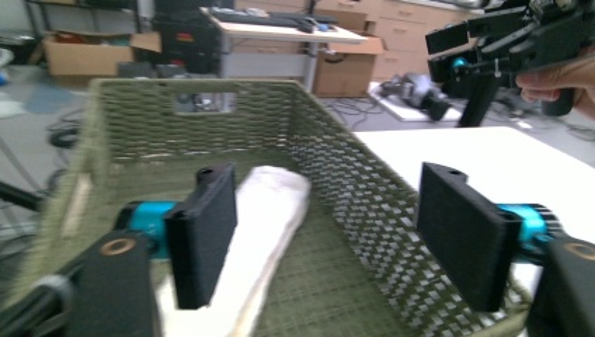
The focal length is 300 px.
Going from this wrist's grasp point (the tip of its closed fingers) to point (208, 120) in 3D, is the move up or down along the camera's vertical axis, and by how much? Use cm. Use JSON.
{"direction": "up", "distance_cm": 7.3}

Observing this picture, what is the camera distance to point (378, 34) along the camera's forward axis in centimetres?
279.5

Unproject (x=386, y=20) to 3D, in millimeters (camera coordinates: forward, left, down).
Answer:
(2750, -820, -1337)

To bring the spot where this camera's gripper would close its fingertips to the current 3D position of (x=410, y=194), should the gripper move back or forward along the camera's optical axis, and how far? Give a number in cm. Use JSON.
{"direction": "forward", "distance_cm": 13.9}

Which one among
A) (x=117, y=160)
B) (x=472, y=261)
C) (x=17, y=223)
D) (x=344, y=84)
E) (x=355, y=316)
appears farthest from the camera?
(x=344, y=84)

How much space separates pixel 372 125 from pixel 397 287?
2092 millimetres

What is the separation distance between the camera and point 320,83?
99.40 inches

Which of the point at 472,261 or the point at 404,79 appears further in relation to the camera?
the point at 404,79

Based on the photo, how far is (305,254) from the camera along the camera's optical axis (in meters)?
0.326

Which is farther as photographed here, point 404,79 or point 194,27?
point 404,79

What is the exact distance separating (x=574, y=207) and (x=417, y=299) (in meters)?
0.433

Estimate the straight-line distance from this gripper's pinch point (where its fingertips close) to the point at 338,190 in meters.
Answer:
0.247

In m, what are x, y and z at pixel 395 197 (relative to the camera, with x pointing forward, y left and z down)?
(0.269, -0.087, 0.026)

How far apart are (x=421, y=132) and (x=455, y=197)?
0.639 m

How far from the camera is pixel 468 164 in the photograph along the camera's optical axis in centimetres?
57.0

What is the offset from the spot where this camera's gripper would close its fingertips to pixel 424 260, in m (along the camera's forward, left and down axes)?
(0.132, -0.093, 0.068)

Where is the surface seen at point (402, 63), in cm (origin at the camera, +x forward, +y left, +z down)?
(305.8, -106.6, -104.5)

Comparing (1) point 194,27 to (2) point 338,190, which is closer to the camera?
(2) point 338,190

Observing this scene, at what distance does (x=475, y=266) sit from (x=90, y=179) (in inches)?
11.99

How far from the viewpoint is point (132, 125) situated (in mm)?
390

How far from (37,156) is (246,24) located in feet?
3.984

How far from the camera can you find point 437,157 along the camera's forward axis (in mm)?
575

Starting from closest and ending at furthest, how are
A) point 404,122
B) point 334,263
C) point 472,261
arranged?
point 472,261 < point 334,263 < point 404,122

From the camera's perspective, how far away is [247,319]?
9.64 inches

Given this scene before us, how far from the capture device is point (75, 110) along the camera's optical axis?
6.224ft

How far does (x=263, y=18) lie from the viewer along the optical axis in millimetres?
1569

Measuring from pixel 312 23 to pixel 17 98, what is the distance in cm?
190.2
